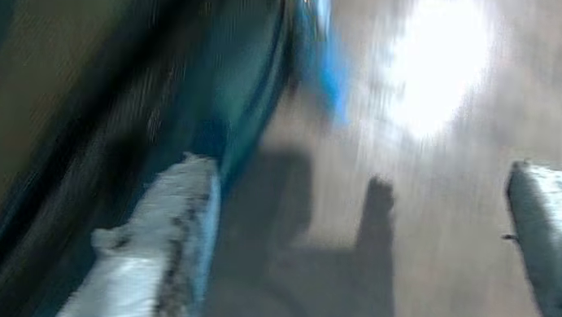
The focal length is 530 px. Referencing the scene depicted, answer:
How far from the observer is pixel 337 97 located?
0.927 feet

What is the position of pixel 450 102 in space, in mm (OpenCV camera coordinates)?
(90, -29, 275)

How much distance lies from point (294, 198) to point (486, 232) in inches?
4.21

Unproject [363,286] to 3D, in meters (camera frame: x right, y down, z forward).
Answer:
(0.046, 0.071, 0.284)

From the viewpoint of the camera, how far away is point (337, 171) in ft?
0.93

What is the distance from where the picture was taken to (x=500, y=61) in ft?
0.89

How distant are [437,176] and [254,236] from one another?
0.11 meters

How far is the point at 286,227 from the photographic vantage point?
0.945 feet

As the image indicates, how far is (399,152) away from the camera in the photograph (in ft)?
0.92

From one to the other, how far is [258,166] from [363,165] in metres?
0.06

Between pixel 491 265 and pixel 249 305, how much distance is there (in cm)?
13.7

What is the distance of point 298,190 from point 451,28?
117 mm

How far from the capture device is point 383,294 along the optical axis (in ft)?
0.93

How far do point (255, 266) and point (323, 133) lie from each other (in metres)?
0.08

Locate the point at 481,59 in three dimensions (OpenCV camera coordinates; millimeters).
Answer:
(105, -52, 273)

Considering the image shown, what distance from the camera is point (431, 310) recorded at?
279 millimetres

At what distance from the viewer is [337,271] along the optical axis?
28.5 centimetres

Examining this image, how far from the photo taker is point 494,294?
0.902 ft
